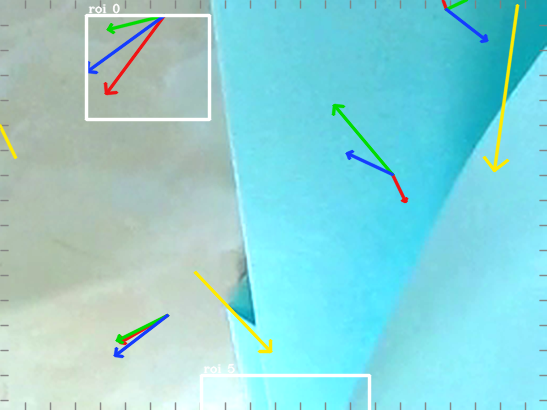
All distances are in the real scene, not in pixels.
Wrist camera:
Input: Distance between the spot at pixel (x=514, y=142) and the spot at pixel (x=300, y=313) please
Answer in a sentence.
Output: Taking depth into account, the spot at pixel (x=514, y=142) and the spot at pixel (x=300, y=313) are 4.2cm apart.
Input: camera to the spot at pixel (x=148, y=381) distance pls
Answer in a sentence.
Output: In this image, the depth of the spot at pixel (x=148, y=381) is roughly 12.8cm.
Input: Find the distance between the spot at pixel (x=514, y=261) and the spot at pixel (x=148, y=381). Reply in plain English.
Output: Straight-line distance, the spot at pixel (x=514, y=261) to the spot at pixel (x=148, y=381): 5.6cm.
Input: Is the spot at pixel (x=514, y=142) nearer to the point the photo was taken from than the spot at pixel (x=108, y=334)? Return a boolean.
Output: True
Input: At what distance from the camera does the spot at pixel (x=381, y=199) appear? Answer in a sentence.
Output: The estimated depth of the spot at pixel (x=381, y=199) from the camera is 11.8cm.
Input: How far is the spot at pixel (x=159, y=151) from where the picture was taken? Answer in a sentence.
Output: From the lens, the spot at pixel (x=159, y=151) is about 11.8cm away.
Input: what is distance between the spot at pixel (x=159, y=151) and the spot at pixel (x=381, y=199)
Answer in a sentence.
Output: distance from the spot at pixel (x=159, y=151) to the spot at pixel (x=381, y=199) is roughly 3.1cm
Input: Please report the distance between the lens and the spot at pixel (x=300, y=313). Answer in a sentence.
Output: In camera coordinates, the spot at pixel (x=300, y=313) has a depth of 12.5cm.
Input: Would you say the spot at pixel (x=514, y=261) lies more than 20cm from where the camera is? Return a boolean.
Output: False
